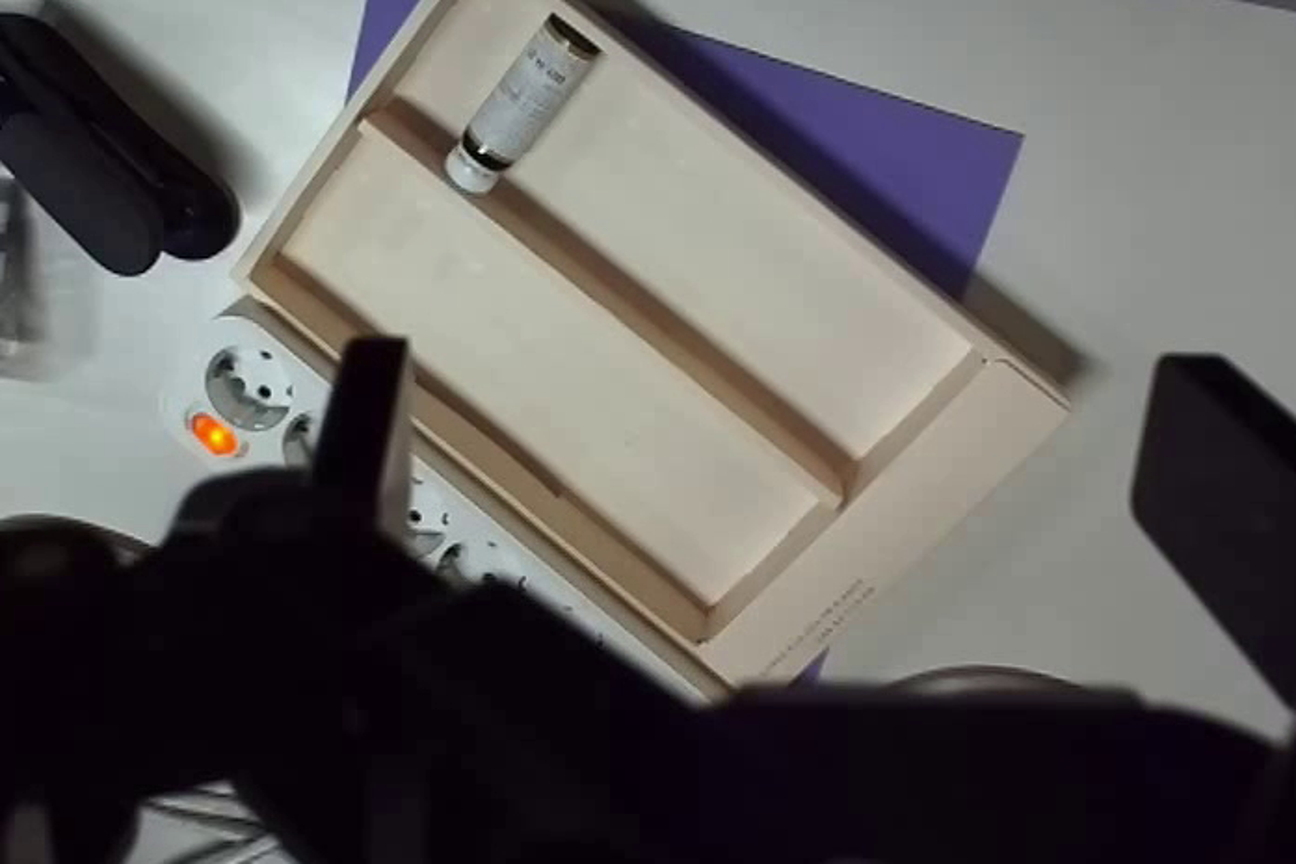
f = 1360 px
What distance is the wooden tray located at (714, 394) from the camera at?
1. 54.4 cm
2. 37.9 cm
1
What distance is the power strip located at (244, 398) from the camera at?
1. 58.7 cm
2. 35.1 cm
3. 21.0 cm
1
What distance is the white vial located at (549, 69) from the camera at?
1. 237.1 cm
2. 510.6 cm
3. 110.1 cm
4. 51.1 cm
4
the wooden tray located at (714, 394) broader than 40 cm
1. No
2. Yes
1
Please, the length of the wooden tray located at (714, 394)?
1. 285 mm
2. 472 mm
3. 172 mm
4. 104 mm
1
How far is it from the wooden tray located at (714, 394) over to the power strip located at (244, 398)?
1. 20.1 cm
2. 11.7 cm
1
